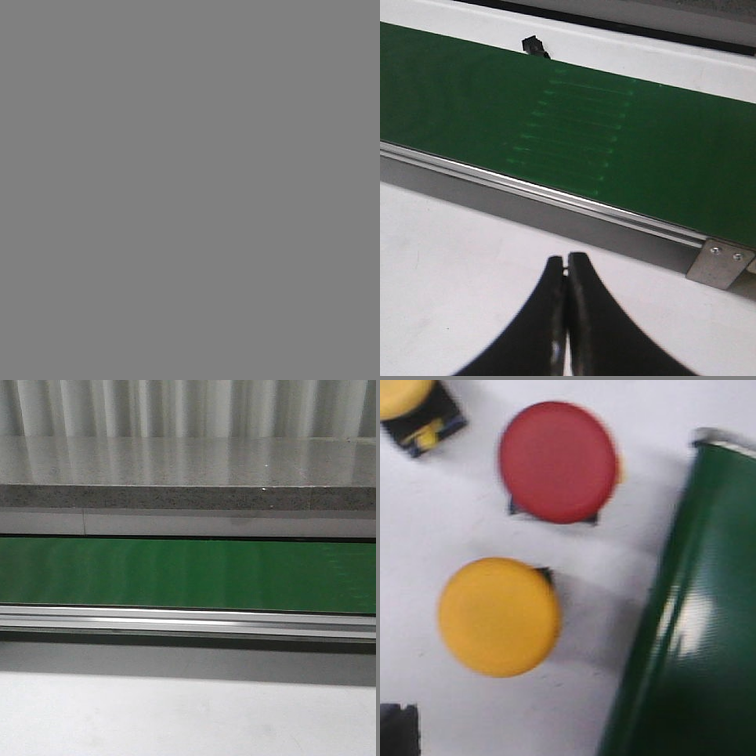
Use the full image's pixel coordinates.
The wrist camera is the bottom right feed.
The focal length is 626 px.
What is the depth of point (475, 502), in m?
0.266
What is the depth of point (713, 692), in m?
0.206
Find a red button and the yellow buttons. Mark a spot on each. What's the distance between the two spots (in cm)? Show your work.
Red button: pixel (558, 462), depth ≈ 19.4 cm
Yellow buttons: pixel (499, 618), depth ≈ 19.4 cm
Gap across the image ≈ 5.2 cm
Depth gap = 19.4 − 19.4 = 0.0 cm
Straight-line distance = √(gap across the image² + depth gap²) = √(5.2² + 0.0²) = 5.2 cm
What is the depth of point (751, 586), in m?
0.206
